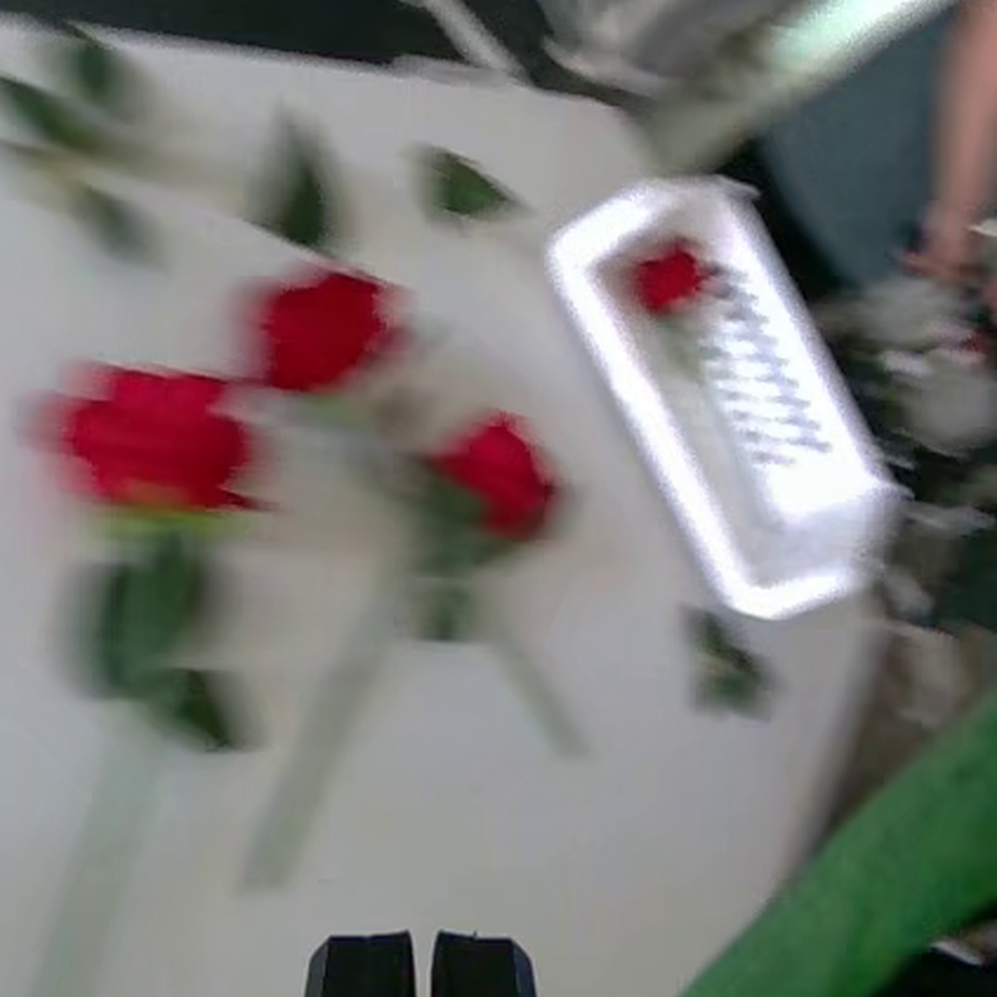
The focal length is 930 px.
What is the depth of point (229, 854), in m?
0.384
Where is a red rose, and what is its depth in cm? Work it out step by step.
Location: (514, 489)
Endpoints: (465, 432), (536, 532)
Span in the image = √((536 - 465)² + (532 - 432)²) = 123 px
Physical span ≈ 7.6 cm
Distance = focal length · physical span / span in the image = 930 · 7.6 / 123 = 57.5 cm
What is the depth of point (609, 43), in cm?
212.6
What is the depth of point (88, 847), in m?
0.343
